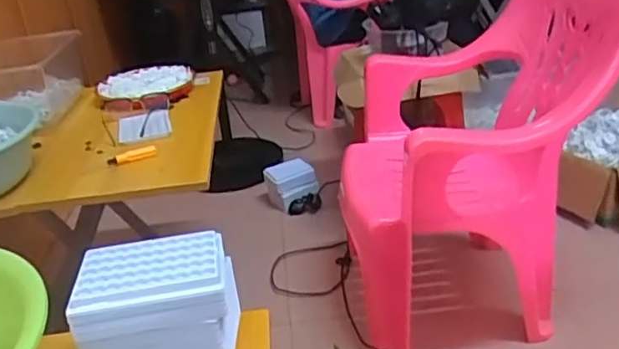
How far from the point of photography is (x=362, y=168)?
130.7 centimetres

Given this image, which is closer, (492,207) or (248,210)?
(492,207)

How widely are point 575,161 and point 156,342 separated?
130.1 centimetres

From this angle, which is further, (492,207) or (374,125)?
(374,125)

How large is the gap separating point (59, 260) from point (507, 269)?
0.989m

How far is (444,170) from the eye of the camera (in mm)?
1001

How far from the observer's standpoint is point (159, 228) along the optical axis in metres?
1.672

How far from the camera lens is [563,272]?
148.0cm

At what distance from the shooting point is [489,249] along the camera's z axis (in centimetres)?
145.8

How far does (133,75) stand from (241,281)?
95.2 centimetres

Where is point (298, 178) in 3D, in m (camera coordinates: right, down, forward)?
(-0.033, 0.013, 1.789)

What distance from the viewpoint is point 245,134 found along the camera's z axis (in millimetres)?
2157

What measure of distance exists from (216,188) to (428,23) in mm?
861

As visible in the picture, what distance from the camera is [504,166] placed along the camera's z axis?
1089mm

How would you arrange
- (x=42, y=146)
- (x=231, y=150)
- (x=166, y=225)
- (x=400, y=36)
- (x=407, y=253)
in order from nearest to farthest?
(x=42, y=146), (x=407, y=253), (x=400, y=36), (x=166, y=225), (x=231, y=150)

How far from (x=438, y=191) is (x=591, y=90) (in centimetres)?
28.7

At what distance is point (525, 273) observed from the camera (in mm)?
1230

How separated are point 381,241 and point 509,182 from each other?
0.854ft

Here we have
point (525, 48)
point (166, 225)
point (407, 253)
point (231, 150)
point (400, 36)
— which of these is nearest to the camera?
point (407, 253)

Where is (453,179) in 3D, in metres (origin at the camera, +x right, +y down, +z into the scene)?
(0.249, 0.009, 1.040)

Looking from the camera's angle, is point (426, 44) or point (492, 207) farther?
point (426, 44)

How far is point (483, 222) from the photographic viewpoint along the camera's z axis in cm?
113.0

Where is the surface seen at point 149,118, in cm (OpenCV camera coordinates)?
(-31.5, -11.0, 116.0)
